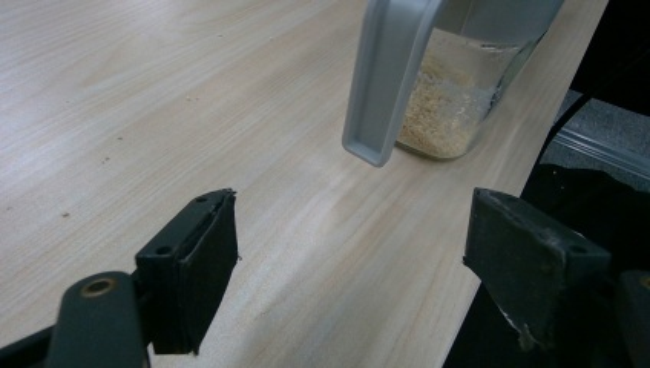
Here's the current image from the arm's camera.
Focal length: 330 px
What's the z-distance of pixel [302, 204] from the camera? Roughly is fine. about 16 cm
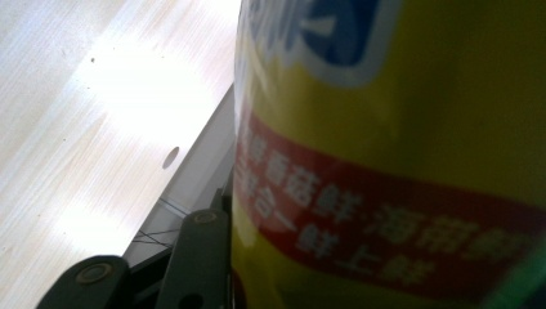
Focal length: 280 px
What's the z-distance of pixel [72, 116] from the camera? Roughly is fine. about 25 cm
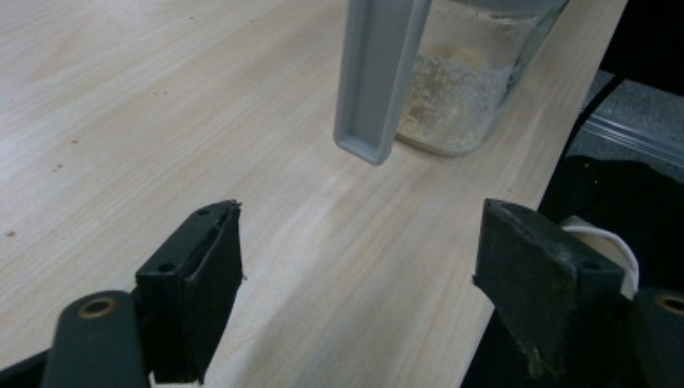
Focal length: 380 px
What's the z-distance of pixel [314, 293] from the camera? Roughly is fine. about 13 cm
